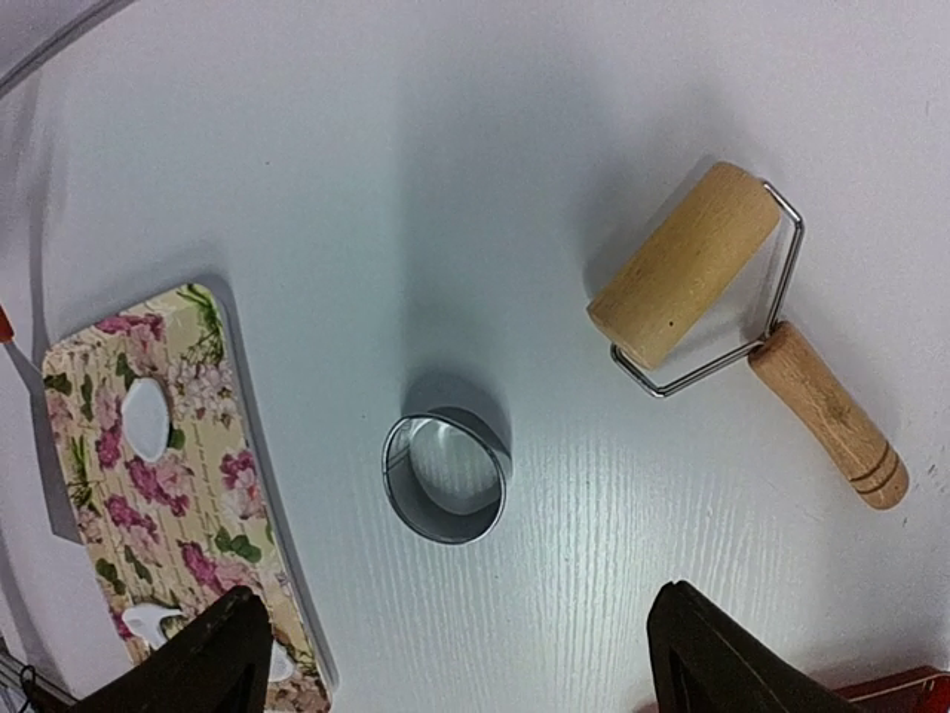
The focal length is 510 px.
sideways move to the floral board @ (175,531):
Left by 204 mm.
the wooden rolling pin @ (688,263) camera range:
192 mm.
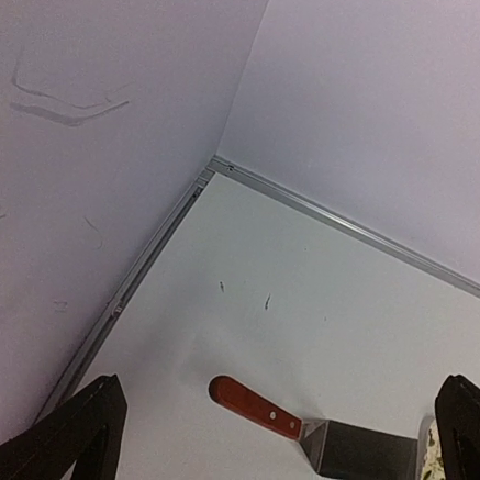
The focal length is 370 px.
sideways move to the handle @ (232,394):
Left by 45 mm.
the handle @ (232,394) camera range:
287 mm.
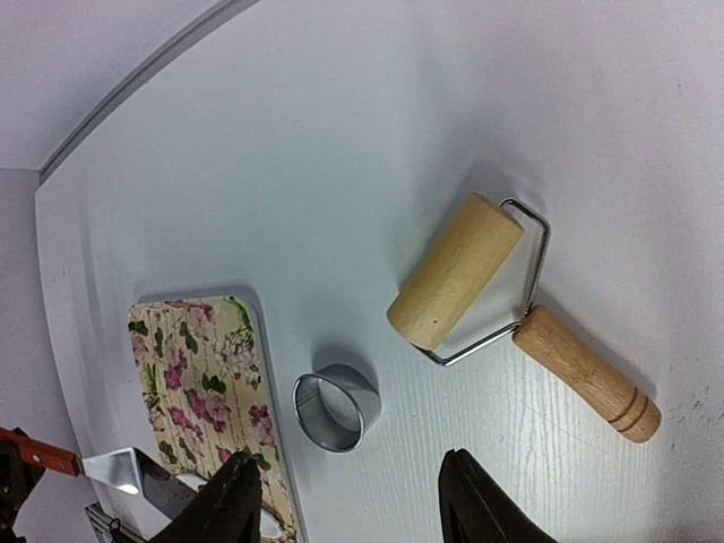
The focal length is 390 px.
sideways move to the wooden rolling pin @ (464,259):
Right by 59 mm.
the wooden rolling pin @ (464,259) camera range:
210 mm.
